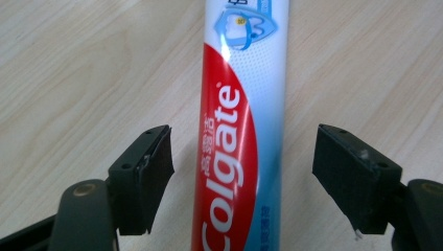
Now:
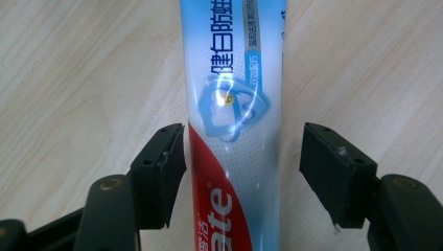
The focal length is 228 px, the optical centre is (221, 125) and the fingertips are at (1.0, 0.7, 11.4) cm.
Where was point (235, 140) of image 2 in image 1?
[245, 49]
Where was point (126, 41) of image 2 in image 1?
out of view
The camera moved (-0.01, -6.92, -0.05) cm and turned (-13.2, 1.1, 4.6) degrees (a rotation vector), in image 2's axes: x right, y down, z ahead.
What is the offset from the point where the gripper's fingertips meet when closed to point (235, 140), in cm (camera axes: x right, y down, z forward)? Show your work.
Match in image 1: (245, 49)
Lens distortion: small
Without the rotation = (245, 49) rotated by (13.2, -1.1, -4.6) degrees = (234, -17)
Shift in y = -17 - 140 = -157 px
Pixels from centre = -17 - 125 = -142 px
Depth = (focal length * move down - pixels from centre * move ahead) / shift = (228 * (-6.92) - (-142) * (-0.05)) / (-157) = (-1577.76 - 7.1) / (-157) = -1584.86 / (-157) = 10.1 cm
Right of the camera = (x - centre x) * depth / focal length = (235 - 221) * 10.1 / 228 = 0.6 cm
Down from the camera = (y - centre y) * depth / focal length = (140 - 125) * 10.1 / 228 = 0.7 cm
Offset = (right, down, depth) - fingertips = (0.6, 0.7, 10.1) - (1.0, 0.7, 11.4) = (-0.4, 0.0, -1.3) cm
Between the fingers? yes
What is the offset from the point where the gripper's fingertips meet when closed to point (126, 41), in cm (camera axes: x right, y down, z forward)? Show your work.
Match in image 1: out of view, so can't triangulate
Estimated depth: about 12.7 cm
Right of the camera = (x - centre x) * depth / focal length = (126 - 221) * 12.7 / 228 = -5.3 cm
Down from the camera = (y - centre y) * depth / focal length = (41 - 125) * 12.7 / 228 = -4.7 cm
Offset = (right, down, depth) - fingertips = (-5.3, -4.7, 12.7) - (1.0, 0.7, 11.4) = (-6.3, -5.4, 1.3) cm
Between the fingers? no
